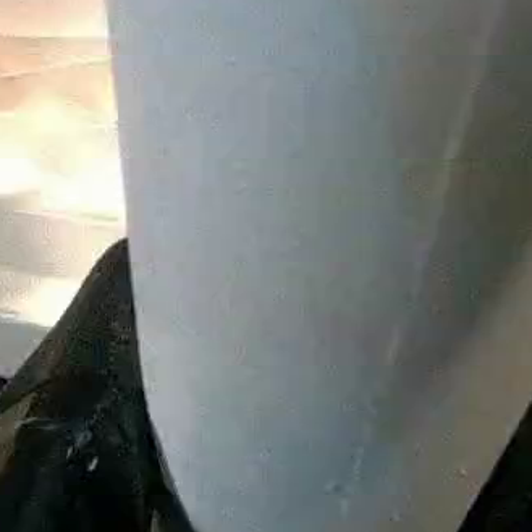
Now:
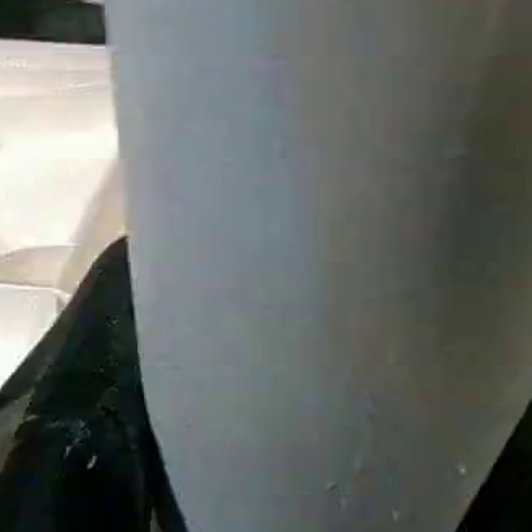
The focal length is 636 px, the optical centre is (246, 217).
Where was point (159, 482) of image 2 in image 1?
on the gripper
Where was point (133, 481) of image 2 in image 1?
on the gripper
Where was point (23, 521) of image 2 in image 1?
on the gripper
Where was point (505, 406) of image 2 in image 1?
on the gripper
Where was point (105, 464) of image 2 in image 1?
on the gripper
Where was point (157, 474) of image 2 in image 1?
on the gripper
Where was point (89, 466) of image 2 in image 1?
on the gripper
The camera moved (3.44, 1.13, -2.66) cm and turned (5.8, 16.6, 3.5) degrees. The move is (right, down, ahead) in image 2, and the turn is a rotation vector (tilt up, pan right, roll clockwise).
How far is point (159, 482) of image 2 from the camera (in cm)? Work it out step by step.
Same point in image 1: it moves with the camera, so can't triangulate
Estimated depth ≈ 7.4 cm
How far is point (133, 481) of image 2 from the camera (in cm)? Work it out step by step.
Same point in image 1: it moves with the camera, so can't triangulate
Estimated depth ≈ 7.0 cm
